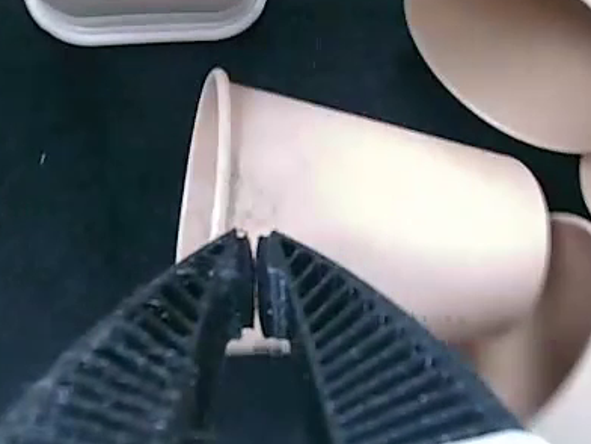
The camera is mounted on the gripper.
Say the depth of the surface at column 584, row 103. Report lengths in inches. ~8.1 in
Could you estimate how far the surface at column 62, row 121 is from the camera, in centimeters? ~20.7 cm
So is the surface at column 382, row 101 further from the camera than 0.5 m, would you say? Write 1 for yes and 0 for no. 0
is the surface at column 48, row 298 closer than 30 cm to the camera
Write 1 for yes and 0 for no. 1
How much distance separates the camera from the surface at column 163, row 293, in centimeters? ~11.3 cm
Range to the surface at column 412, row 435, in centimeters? ~8.9 cm
